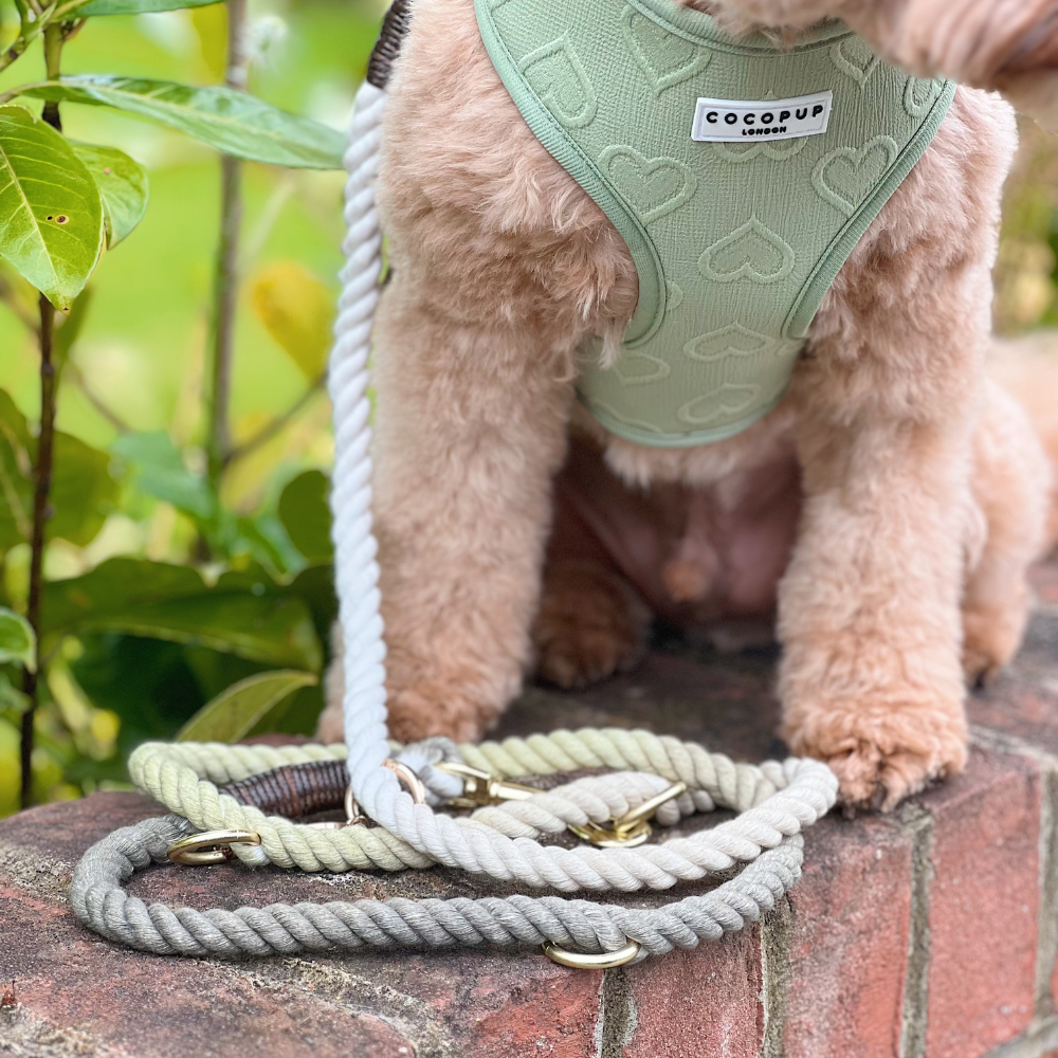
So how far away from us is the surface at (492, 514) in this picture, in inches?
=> approximately 29.4 in
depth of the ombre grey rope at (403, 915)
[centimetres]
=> approximately 59.1 cm
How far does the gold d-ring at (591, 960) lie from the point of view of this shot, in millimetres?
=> approximately 590 mm
